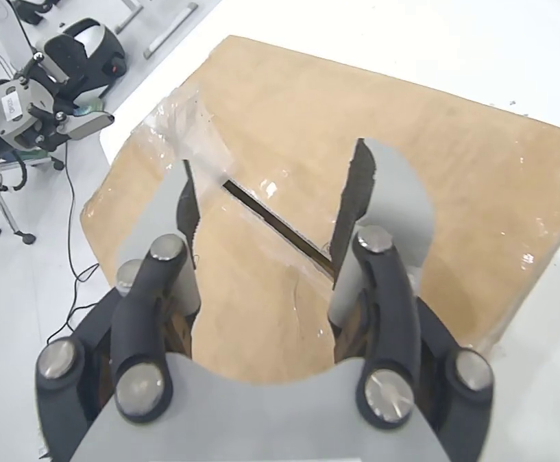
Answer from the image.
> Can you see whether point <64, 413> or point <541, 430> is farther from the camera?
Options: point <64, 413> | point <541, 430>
point <541, 430>
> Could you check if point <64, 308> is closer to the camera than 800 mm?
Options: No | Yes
No
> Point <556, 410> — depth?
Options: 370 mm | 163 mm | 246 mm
246 mm
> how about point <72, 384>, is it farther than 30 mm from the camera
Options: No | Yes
Yes
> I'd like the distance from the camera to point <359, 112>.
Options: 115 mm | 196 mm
196 mm
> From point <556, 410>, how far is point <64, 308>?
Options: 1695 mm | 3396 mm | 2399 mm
1695 mm
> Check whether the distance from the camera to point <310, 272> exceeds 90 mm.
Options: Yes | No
Yes
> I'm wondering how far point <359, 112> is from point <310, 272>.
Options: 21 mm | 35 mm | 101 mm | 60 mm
101 mm
